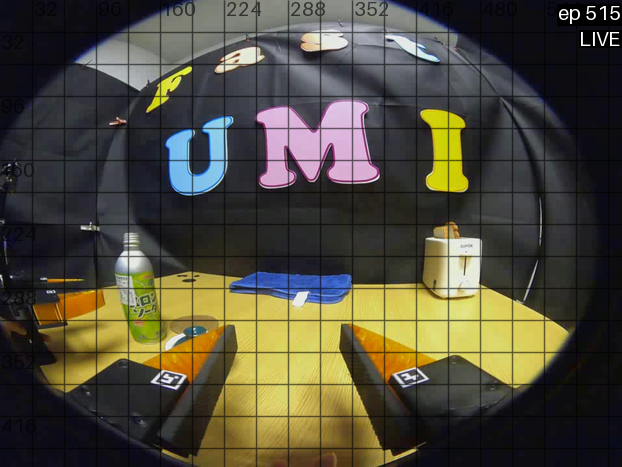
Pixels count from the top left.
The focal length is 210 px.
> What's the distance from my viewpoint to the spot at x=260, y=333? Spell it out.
Thirty-three centimetres
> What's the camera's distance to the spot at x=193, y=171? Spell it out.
Seventy-five centimetres
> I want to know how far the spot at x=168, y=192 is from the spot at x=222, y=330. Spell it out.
Ninety-five centimetres
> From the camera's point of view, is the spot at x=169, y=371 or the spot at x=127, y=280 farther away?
The spot at x=127, y=280
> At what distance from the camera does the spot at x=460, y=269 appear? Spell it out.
Thirty-nine centimetres
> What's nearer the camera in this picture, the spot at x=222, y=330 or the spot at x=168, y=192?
The spot at x=222, y=330
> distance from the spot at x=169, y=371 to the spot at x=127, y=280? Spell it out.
Twenty-three centimetres
